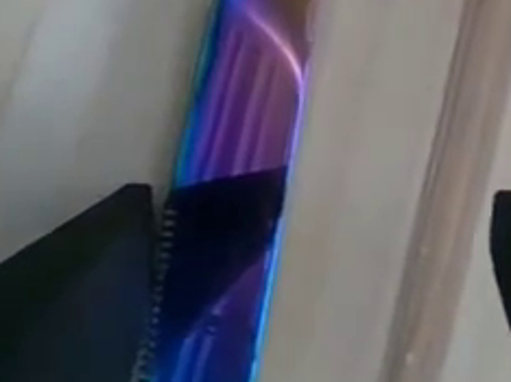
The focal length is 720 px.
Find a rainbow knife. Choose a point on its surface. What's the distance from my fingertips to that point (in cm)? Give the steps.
Where the fingertips would meet: pixel (335, 225), depth ≈ 10.9 cm
Rainbow knife: pixel (217, 243), depth ≈ 10.9 cm
Forward = object depth − fingertip depth = 10.9 − 10.9 = 0.0 cm
Right of the fingertips ≈ -1.8 cm
Down from the fingertips ≈ 0.3 cm
Distance = √(forward² + right² + down²) = √(0.0² + (-1.8)² + 0.3²) = 1.8 cm
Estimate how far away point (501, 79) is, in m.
0.142
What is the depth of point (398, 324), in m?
0.127
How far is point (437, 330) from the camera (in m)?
0.130
